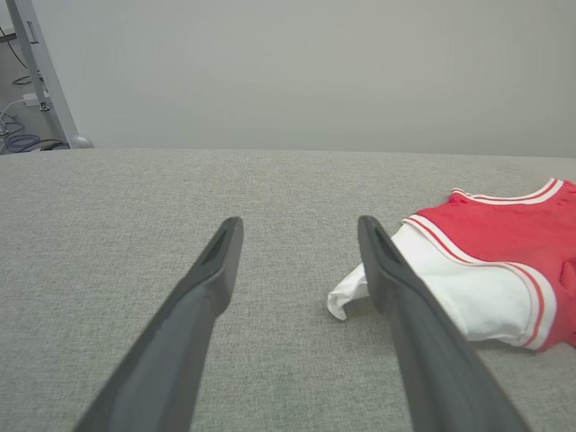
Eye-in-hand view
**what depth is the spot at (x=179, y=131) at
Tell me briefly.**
About 59.9cm.

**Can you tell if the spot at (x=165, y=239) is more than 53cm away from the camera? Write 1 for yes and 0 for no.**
0

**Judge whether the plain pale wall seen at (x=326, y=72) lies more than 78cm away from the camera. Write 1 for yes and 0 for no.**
0

